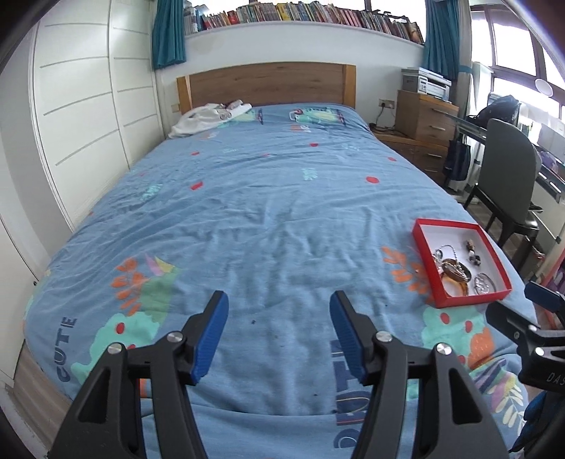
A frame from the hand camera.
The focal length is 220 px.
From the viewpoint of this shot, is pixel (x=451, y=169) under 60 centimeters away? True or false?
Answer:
false
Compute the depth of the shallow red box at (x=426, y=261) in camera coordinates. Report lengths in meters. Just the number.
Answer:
0.345
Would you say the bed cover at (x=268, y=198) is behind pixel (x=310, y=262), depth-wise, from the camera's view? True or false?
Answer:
true
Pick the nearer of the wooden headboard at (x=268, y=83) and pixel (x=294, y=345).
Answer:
pixel (x=294, y=345)
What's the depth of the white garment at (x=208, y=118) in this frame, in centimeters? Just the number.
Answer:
129.4
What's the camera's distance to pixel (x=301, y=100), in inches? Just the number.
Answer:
61.7
